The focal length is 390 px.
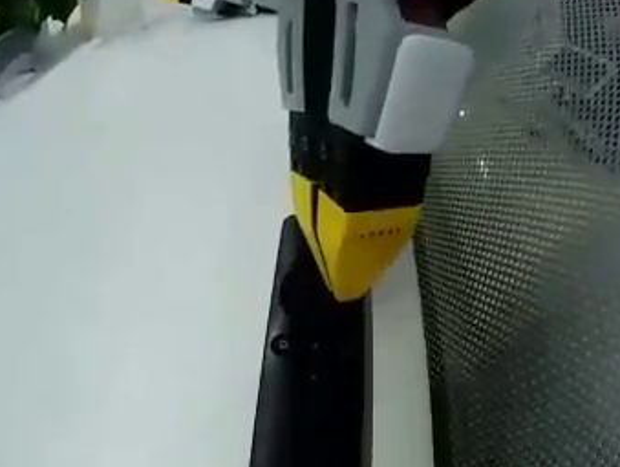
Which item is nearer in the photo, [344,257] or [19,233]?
[344,257]

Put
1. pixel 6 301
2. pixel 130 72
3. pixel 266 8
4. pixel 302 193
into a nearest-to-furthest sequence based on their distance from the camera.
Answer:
pixel 302 193 < pixel 6 301 < pixel 130 72 < pixel 266 8

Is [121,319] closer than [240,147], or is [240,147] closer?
[121,319]

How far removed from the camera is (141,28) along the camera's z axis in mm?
462

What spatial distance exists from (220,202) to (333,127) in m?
0.115

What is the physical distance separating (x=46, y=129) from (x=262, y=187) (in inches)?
9.24

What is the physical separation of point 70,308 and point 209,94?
0.202m

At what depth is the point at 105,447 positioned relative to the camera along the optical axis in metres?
0.118

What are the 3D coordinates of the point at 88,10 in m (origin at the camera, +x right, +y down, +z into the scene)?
(-0.305, -0.333, 0.417)

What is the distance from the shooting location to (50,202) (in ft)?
0.704

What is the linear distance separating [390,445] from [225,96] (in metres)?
0.268

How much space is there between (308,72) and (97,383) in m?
0.146

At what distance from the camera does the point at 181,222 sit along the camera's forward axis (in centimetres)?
19.6

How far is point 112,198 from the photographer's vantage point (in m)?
0.212

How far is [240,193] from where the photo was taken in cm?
21.0

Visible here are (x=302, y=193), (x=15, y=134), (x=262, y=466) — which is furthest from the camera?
(x=15, y=134)

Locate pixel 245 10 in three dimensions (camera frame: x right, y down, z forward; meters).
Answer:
(-0.083, -0.304, 0.454)

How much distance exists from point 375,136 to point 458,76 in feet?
0.083

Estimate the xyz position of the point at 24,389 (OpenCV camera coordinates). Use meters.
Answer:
(-0.133, 0.066, 0.131)

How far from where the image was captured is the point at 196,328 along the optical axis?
155 millimetres

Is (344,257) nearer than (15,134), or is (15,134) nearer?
(344,257)

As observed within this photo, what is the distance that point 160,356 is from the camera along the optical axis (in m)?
0.146

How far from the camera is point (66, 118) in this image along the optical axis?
292 mm
